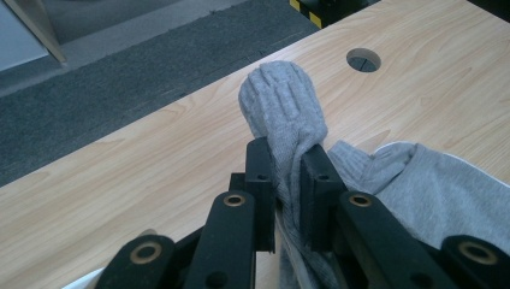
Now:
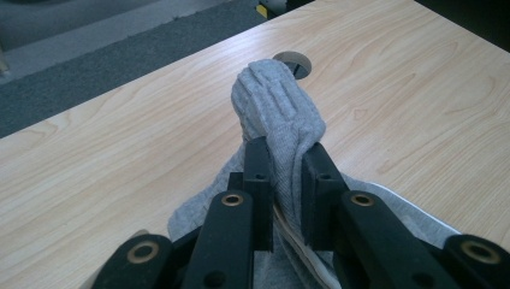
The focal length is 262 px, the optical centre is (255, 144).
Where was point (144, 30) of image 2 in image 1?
[184, 24]
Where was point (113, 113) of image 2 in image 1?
[226, 97]
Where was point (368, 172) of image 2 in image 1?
[436, 147]
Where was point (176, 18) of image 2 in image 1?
[213, 12]
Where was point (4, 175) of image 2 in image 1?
[155, 142]
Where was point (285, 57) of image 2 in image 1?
[356, 53]
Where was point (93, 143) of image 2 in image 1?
[215, 120]
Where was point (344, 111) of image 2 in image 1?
[412, 98]
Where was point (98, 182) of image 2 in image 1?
[226, 149]
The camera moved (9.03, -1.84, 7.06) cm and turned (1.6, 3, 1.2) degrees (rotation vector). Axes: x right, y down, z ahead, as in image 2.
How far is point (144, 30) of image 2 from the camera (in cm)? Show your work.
In image 1: (184, 24)
Lens distortion: small
Corrected for the turn = (184, 24) rotated by (-1.6, -3, -1.2) degrees = (168, 33)
Shift in x = 168 - 144 = 24 px
Pixels from centre = 168 - 255 = -87 px
Depth = (focal length * move right - pixels from centre * move ahead) / shift = (262 * 9.03 - (-87) * 7.06) / 24 = (2365.86 - (-614.22)) / 24 = 2980.08 / 24 = 124.2 cm
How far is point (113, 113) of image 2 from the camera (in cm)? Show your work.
In image 1: (226, 97)
Lens distortion: small
Corrected for the turn = (226, 97) rotated by (-1.6, -3, -1.2) degrees = (211, 105)
Shift in x = 211 - 113 = 98 px
Pixels from centre = 211 - 255 = -44 px
Depth = (focal length * move right - pixels from centre * move ahead) / shift = (262 * 9.03 - (-44) * 7.06) / 98 = (2365.86 - (-310.64)) / 98 = 2676.5 / 98 = 27.3 cm
